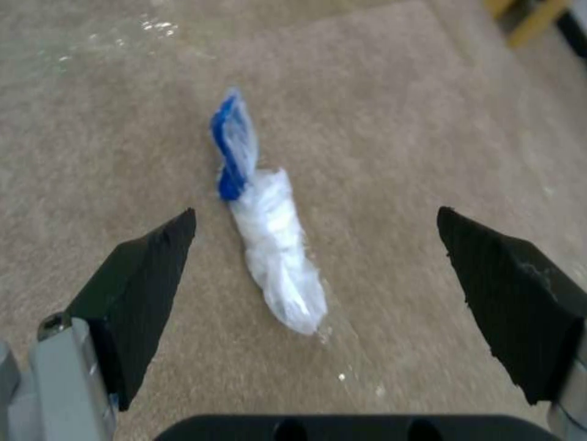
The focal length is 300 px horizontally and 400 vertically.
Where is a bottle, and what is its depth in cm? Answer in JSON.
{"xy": [275, 257], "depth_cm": 26.7}
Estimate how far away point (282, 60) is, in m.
0.38
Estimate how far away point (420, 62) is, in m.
0.53
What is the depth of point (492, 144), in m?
0.55
